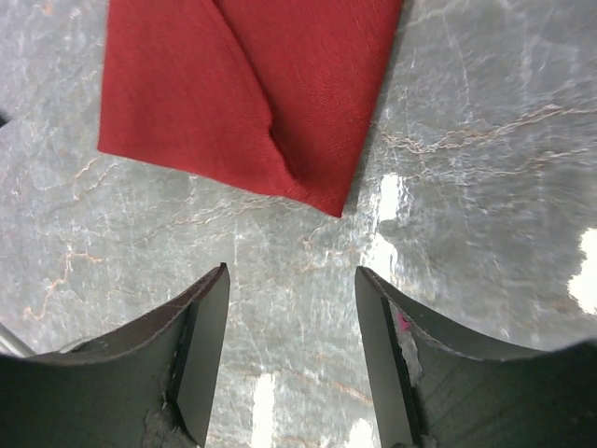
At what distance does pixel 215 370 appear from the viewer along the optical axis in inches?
4.89

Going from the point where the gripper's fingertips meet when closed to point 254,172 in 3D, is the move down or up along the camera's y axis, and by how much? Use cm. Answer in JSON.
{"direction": "up", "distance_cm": 5.4}

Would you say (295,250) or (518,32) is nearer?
(518,32)

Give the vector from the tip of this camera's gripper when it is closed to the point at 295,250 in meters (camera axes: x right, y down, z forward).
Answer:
(0.001, -0.004, 0.086)

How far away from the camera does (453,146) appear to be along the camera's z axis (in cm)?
17.4

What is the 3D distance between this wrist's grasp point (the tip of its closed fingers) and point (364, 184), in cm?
7.9

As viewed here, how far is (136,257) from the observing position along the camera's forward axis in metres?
0.339

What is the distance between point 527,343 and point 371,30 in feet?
0.554

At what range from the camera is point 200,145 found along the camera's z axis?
0.248 metres

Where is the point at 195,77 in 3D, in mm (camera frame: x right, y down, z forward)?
(-71, -103, 255)

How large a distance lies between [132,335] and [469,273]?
0.507ft

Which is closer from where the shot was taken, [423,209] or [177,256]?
[423,209]

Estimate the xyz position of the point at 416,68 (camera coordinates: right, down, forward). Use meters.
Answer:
(0.059, -0.077, 0.180)

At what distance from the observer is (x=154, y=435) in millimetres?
72

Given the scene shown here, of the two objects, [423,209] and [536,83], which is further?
[423,209]

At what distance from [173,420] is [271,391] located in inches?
7.70

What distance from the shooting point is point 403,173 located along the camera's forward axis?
0.190m

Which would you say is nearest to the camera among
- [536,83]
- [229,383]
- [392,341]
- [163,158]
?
[392,341]

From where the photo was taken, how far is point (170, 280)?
31.4cm

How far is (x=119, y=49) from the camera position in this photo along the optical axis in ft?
0.888

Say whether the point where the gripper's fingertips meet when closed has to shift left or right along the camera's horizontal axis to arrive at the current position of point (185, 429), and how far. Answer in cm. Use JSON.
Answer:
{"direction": "left", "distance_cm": 2.6}

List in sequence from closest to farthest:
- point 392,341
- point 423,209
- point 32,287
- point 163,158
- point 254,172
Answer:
point 392,341 → point 423,209 → point 254,172 → point 163,158 → point 32,287

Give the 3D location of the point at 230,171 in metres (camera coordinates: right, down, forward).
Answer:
(-0.043, -0.035, 0.236)

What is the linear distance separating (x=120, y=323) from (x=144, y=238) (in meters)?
0.106

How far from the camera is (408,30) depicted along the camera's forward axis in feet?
0.589

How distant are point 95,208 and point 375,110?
30.8cm

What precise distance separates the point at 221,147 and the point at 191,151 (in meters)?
0.025
